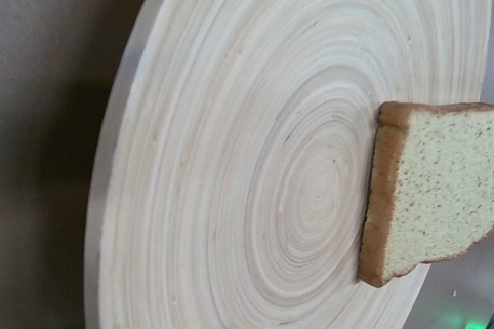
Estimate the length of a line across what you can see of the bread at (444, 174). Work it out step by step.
True span ≈ 10.5 cm
Endpoints: (433, 262), (453, 105)
Apparent span = √((453 − 433)² + (262 − 105)²) = 158 px
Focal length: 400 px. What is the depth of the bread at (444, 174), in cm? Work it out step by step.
Depth = focal length × true span ÷ apparent span = 400 × 10.5 ÷ 158 = 26.6 cm
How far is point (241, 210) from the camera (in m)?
0.165
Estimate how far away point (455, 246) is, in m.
0.282
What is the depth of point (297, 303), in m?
0.224
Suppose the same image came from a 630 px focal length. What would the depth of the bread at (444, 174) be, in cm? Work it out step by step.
Depth = focal length × true span ÷ apparent span = 630 × 10.5 ÷ 158 = 41.9 cm
